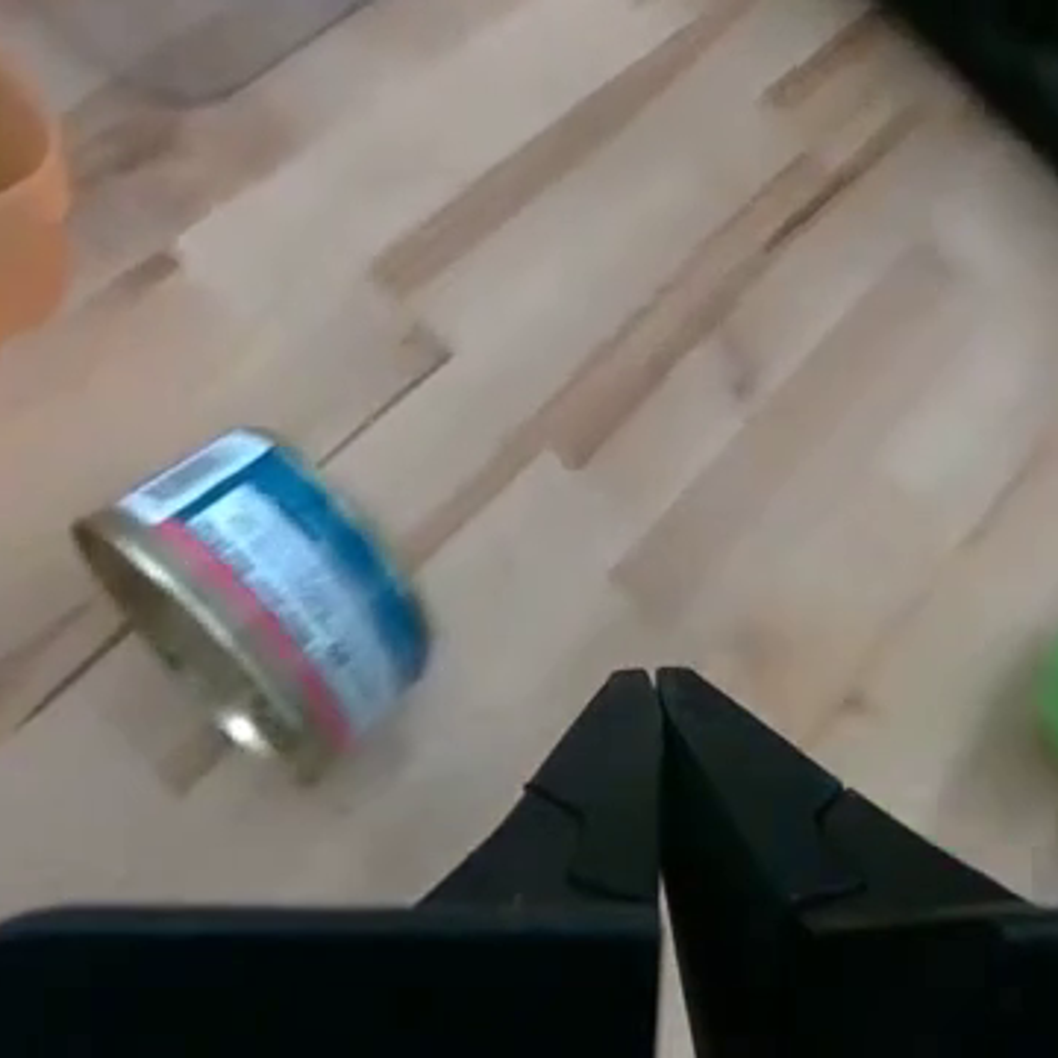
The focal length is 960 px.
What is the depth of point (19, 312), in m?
0.272
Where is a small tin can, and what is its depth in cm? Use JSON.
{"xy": [251, 574], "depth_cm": 20.1}
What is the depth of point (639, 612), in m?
0.315
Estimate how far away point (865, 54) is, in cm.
42.1
